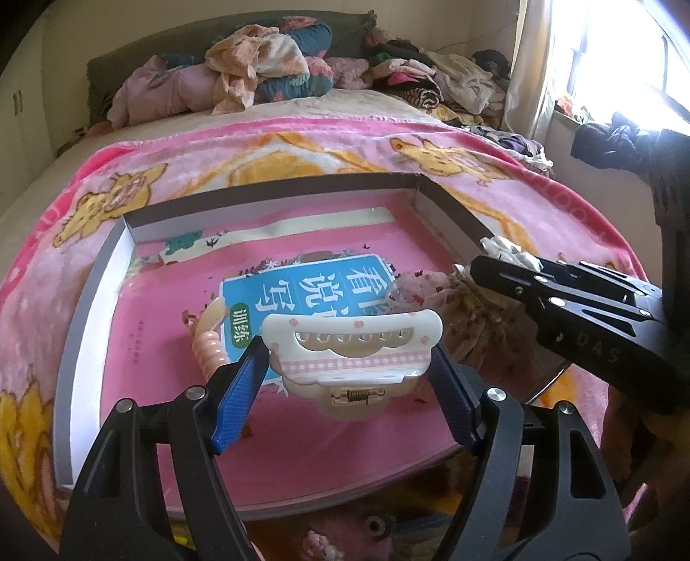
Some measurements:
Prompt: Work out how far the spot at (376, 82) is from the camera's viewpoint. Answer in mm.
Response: 1306

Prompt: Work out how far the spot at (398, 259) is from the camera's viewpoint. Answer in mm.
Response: 210

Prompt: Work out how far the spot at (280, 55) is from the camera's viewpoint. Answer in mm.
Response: 742

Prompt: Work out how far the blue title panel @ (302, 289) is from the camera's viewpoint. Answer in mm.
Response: 176

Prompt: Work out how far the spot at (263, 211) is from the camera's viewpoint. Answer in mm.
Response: 228

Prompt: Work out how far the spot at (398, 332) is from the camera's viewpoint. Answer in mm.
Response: 105

